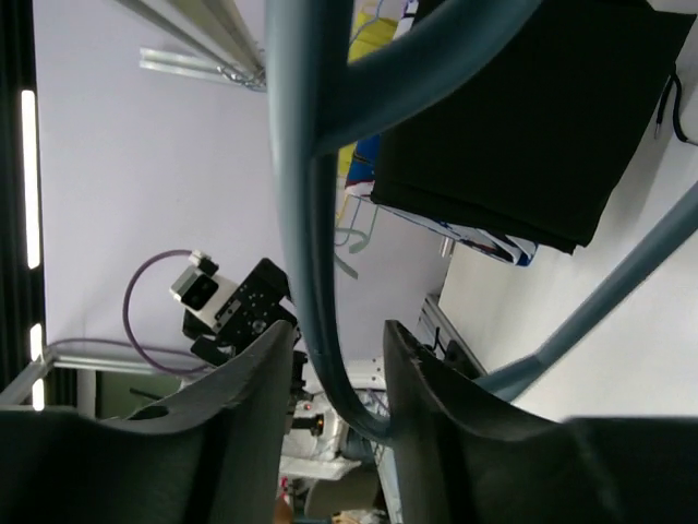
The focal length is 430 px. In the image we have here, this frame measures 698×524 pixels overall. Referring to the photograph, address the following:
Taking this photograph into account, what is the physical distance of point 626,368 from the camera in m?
0.50

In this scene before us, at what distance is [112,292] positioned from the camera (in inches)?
39.72

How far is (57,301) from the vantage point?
1.00 metres

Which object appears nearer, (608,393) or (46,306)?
(608,393)

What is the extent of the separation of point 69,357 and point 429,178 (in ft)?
3.35

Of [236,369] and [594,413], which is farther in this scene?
[594,413]

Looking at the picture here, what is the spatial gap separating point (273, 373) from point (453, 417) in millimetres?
51

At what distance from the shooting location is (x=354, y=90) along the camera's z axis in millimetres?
72

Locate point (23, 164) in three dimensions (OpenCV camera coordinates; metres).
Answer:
(-1.923, -0.599, 2.494)

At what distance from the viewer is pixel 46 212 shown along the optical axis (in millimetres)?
920

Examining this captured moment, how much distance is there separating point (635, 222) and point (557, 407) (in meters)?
0.27

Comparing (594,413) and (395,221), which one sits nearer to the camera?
(594,413)

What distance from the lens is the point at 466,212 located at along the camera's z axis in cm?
46.4

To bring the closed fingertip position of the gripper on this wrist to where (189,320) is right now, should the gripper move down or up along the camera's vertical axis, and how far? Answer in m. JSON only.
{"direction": "down", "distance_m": 0.051}

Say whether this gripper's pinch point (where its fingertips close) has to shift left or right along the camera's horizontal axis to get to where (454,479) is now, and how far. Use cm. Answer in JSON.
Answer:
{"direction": "right", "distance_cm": 1.7}

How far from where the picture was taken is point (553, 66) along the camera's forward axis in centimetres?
41.3

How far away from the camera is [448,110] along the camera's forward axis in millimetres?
431

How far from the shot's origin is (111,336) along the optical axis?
1053 millimetres

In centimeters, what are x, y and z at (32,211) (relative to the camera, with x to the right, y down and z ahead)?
(-197.5, -34.0, 263.4)

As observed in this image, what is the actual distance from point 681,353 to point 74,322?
3.838ft

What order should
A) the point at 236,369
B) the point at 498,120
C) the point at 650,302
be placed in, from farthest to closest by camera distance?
1. the point at 650,302
2. the point at 498,120
3. the point at 236,369

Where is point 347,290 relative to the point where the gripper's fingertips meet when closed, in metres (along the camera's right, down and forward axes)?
(0.000, 0.044, 0.941)

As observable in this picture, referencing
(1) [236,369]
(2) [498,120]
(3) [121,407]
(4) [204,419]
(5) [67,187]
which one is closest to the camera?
(4) [204,419]

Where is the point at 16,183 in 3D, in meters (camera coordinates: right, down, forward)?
(-1.947, -0.479, 2.476)

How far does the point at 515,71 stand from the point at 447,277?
65.0 centimetres

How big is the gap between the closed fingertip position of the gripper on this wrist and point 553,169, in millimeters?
392

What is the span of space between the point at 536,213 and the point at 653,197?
15.7 centimetres
